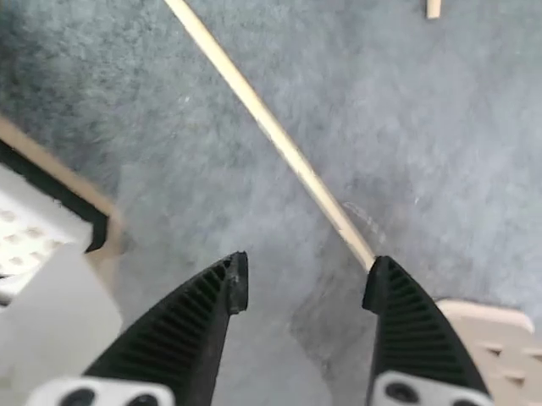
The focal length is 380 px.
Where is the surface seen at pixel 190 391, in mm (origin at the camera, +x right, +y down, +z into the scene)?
(-18, 38, 78)

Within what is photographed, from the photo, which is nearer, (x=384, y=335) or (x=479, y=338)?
(x=384, y=335)

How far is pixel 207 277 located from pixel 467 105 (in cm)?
12.4

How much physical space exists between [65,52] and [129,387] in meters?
0.124

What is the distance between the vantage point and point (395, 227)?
17.7cm

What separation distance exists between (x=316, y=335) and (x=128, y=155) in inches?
5.01

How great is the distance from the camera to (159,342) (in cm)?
8.9

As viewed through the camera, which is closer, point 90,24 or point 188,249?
point 90,24

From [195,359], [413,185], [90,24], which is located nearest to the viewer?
[195,359]

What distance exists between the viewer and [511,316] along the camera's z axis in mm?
197

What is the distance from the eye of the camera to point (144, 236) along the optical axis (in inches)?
6.75

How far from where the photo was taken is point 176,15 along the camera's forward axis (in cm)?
13.8

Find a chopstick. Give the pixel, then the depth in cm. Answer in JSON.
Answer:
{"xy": [272, 130], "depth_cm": 15.6}

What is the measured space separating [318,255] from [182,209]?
0.217ft

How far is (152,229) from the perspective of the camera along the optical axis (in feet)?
0.559

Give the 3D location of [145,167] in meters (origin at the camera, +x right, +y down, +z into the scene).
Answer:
(-0.056, -0.015, 0.159)

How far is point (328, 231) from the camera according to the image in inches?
6.93

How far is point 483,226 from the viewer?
0.590ft
